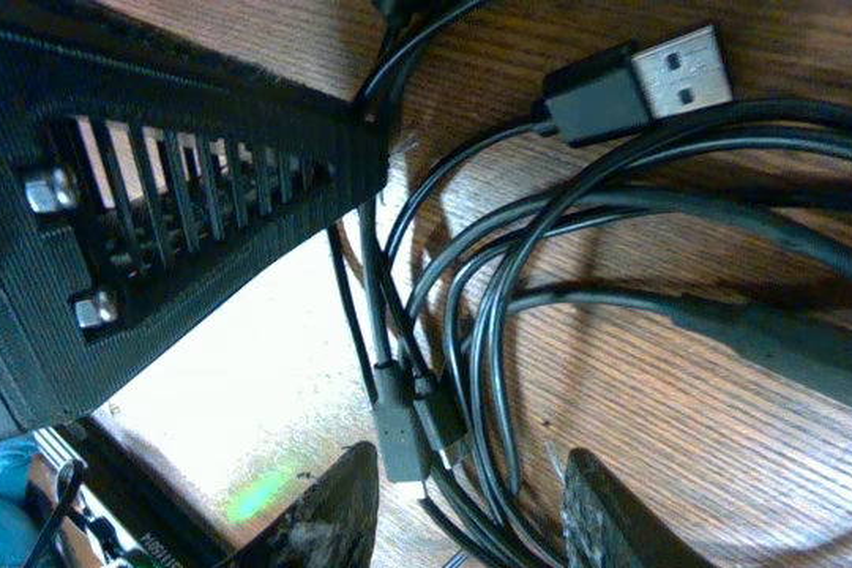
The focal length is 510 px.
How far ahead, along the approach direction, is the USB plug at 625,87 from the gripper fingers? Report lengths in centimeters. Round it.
2
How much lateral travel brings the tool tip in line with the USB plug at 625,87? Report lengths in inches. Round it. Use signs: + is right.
1
